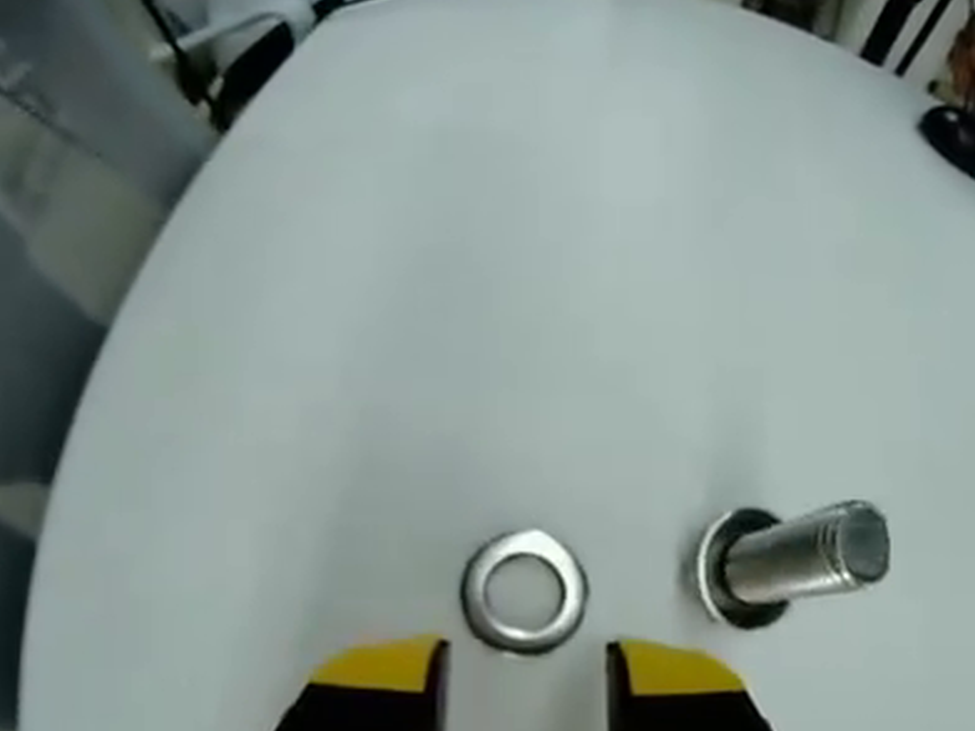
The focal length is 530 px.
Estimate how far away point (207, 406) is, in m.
0.157
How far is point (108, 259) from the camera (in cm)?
18.3
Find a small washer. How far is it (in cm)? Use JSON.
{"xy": [533, 543], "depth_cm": 14.5}
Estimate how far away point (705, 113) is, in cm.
22.3
